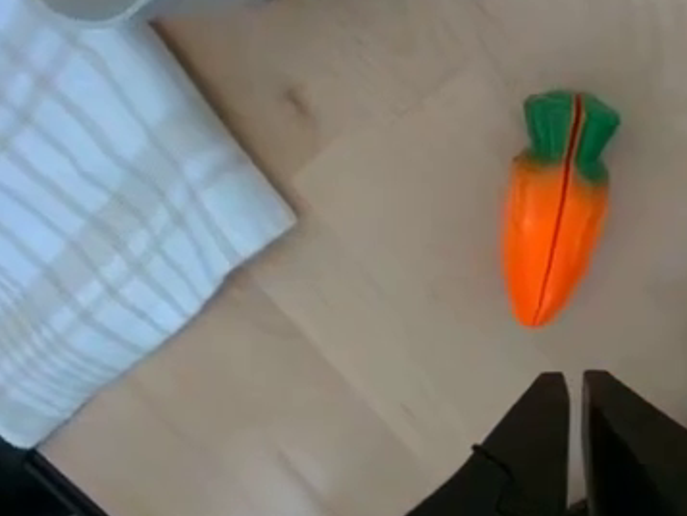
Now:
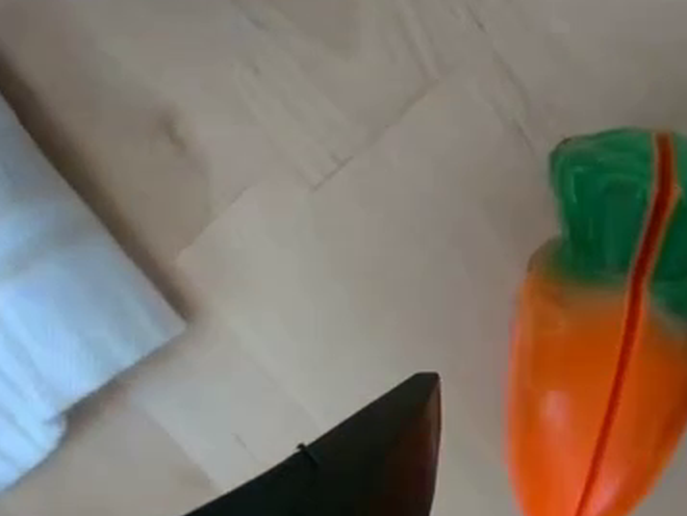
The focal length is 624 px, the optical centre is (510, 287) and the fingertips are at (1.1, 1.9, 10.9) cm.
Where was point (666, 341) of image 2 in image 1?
[582, 192]
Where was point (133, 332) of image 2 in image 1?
[275, 218]
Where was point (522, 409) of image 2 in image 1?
[512, 235]
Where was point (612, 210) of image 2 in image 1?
[554, 126]
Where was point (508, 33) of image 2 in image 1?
[497, 44]
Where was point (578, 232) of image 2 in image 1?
[537, 139]
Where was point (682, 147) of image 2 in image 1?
[586, 98]
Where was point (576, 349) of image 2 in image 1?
[539, 197]
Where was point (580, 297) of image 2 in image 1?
[542, 170]
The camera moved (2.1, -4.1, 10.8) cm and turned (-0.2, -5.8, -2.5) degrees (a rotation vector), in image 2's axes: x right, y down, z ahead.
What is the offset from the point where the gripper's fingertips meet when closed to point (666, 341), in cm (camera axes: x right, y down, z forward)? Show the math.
In image 1: (582, 192)
Lens distortion: small
Without the rotation = (582, 192) rotated by (0.2, 5.8, 2.5) degrees = (651, 193)
Disparity in y = 193 - 341 = -148 px
Pixels from centre = 193 - 287 = -94 px
Depth = (focal length * move down - pixels from centre * move ahead) / disparity = (624 * (-4.1) - (-94) * 10.8) / (-148) = (-2558.4 - (-1015.2)) / (-148) = -1543.2 / (-148) = 10.4 cm
Right of the camera = (x - centre x) * depth / focal length = (666 - 510) * 10.4 / 624 = 2.6 cm
Down from the camera = (y - centre y) * depth / focal length = (341 - 287) * 10.4 / 624 = 0.9 cm
From the fingertips = (right, down, depth) - fingertips = (2.6, 0.9, 10.4) - (1.1, 1.9, 10.9) = (1.5, -1.0, -0.5) cm
Is that point where the fingertips would close? maybe
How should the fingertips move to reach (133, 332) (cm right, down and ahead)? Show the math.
In image 1: (275, 218)
Lens distortion: small
Without the rotation = (275, 218) rotated by (0.2, 5.8, 2.5) degrees = (348, 209)
Disparity in x = 348 - 133 = 215 px
Pixels from centre = 348 - 510 = -162 px
Depth = (focal length * move right - pixels from centre * move ahead) / disparity = (624 * 2.1 - (-162) * 10.8) / 215 = (1310.4 - (-1749.6)) / 215 = 3060 / 215 = 14.2 cm
Right of the camera = (x - centre x) * depth / focal length = (133 - 510) * 14.2 / 624 = -8.6 cm
Down from the camera = (y - centre y) * depth / focal length = (332 - 287) * 14.2 / 624 = 1.0 cm
From the fingertips = (right, down, depth) - fingertips = (-8.6, 1.0, 14.2) - (1.1, 1.9, 10.9) = (-9.7, -0.9, 3.3) cm
Is that point where the fingertips would close? no
